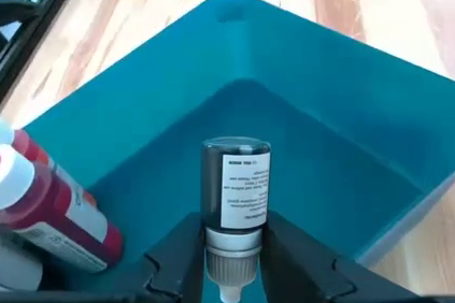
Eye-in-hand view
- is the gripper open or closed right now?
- it's closed around a small dark bottle.
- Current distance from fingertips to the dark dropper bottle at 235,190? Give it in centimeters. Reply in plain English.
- Roughly 2.4 cm.
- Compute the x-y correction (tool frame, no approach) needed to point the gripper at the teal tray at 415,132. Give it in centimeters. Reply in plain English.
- Roughly 9.7 cm to the right and 1.2 cm up.
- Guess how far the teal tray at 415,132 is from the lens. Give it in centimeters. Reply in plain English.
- Approximately 17.5 cm.
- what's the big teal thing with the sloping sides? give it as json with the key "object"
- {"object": "open tray or bin"}
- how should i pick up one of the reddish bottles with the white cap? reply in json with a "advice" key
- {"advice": "grip it gently around the body rather than the cap, and avoid squeezing hard so it doesn't leak"}
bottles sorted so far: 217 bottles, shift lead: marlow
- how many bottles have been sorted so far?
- 217 bottles have been sorted so far.
